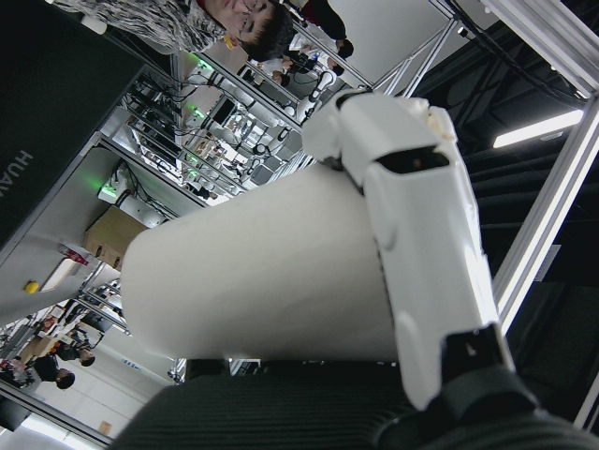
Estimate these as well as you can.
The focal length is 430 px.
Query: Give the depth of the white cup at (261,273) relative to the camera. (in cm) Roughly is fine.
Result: Its depth is about 11 centimeters.
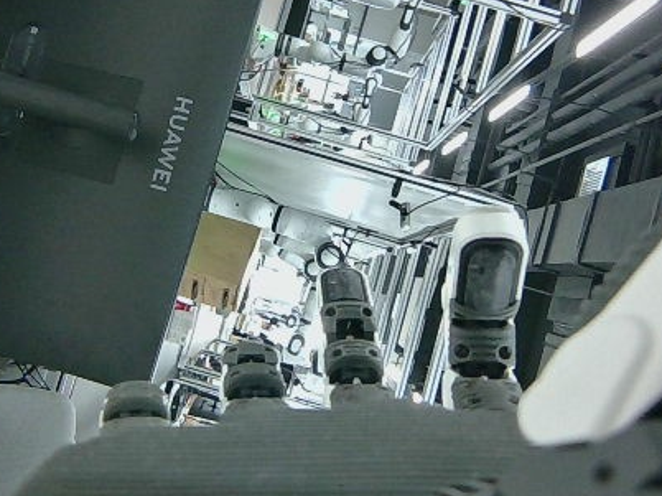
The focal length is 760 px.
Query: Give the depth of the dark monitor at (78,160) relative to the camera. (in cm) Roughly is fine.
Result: Its depth is about 84 centimeters.
